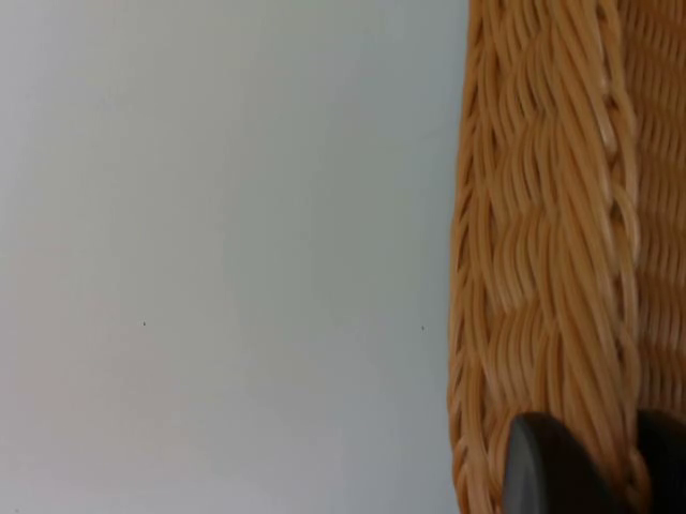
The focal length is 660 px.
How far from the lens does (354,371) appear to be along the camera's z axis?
11.24 inches

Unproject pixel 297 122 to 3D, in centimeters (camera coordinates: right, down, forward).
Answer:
(-2.2, -6.5, 29.4)

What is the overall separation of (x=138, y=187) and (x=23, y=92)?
0.164 feet

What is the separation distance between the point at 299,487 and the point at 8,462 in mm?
106

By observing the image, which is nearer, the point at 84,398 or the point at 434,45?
the point at 84,398

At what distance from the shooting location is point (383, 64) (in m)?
0.329

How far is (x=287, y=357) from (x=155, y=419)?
0.058m

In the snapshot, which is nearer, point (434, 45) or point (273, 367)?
point (273, 367)

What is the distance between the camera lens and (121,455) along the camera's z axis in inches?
9.06

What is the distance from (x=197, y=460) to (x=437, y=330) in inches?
4.96

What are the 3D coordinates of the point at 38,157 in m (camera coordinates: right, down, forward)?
(-0.108, -0.039, 0.233)

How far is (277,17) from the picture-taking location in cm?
29.9

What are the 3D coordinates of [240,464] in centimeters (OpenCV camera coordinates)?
(-4.1, 7.5, 25.2)

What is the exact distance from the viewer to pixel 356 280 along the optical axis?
295 mm

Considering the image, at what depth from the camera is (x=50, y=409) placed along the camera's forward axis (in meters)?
0.221

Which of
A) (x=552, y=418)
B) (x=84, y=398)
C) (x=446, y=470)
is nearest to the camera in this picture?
(x=552, y=418)

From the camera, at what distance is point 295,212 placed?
0.934ft

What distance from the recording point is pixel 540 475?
0.093 m

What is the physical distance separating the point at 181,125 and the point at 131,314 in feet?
0.257

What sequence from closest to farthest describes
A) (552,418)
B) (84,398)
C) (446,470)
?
(552,418) → (84,398) → (446,470)

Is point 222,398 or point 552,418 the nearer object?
point 552,418

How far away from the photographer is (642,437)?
117mm

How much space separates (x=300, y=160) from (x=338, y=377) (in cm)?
9.7
